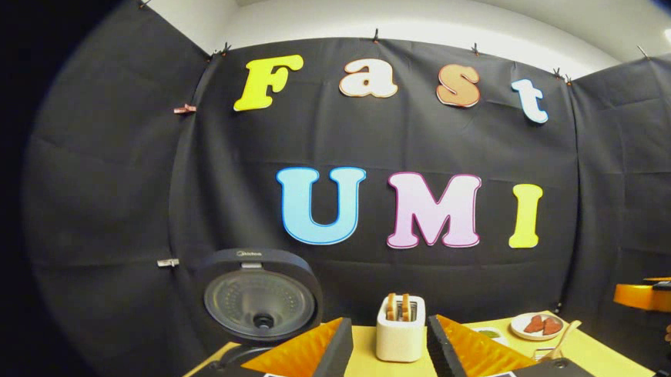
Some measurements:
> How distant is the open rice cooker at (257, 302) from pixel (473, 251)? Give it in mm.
774 millimetres.
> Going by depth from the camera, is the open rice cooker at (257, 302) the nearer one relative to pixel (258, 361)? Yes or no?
No.
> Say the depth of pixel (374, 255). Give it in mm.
876 millimetres.
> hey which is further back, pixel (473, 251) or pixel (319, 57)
Pixel (319, 57).
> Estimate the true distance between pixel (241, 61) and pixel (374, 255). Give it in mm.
1299 millimetres.
